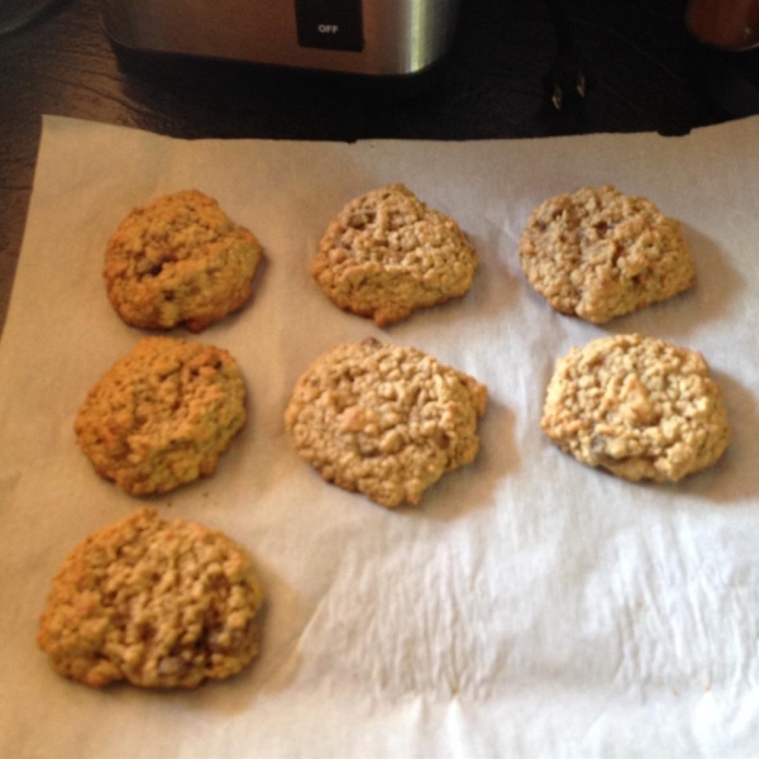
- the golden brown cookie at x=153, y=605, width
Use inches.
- 2.9 inches, roughly.
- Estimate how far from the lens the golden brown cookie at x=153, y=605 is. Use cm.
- Approximately 41.1 centimeters.
